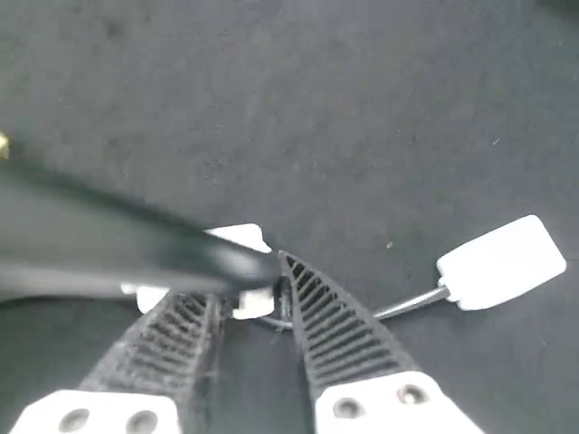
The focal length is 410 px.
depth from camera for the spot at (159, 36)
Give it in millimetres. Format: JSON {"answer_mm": 198}
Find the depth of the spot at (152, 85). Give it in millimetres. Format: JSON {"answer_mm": 193}
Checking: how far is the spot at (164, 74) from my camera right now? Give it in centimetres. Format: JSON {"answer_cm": 19.5}
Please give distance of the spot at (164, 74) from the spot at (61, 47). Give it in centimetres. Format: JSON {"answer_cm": 4.7}
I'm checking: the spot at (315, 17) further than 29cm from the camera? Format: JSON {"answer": false}
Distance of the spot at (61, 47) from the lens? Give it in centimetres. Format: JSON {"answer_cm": 18.9}
